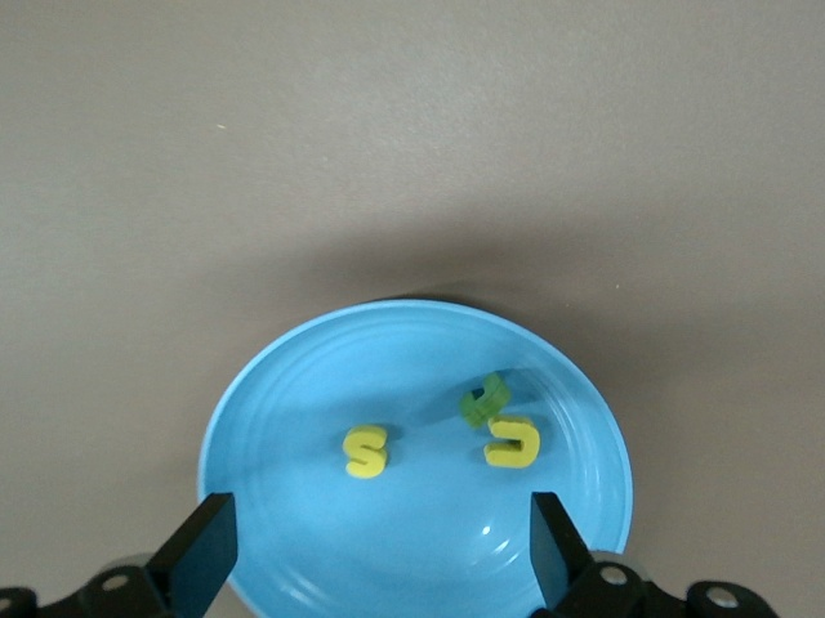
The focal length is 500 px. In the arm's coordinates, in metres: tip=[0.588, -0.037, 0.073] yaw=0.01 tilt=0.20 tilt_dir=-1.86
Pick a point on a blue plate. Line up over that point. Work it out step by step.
Blue plate: pixel (428, 537)
Where the gripper would land: (403, 405)
Offset right in the picture ≈ 0.011 m
Offset up in the picture ≈ -0.072 m
Picture right, in the arm's axes = (cos(yaw), sin(yaw)) = (cos(0.01), sin(0.01)) = (1.000, 0.010)
Picture up, in the arm's axes = (-sin(yaw), cos(yaw)) = (-0.010, 1.000)
Move = offset right × picture right + offset up × picture up = 0.011 × (1.000, 0.010) + (-0.072) × (-0.010, 1.000) = (0.012, -0.072) m
Goal = tip + move = (0.588, -0.037) + (0.012, -0.072) = (0.600, -0.109) m
Distance to move = √(0.012² + (-0.072)²) = 0.073 m
Lined up already (within 0.02 m)? 0.073 ≥ 0.02, so no
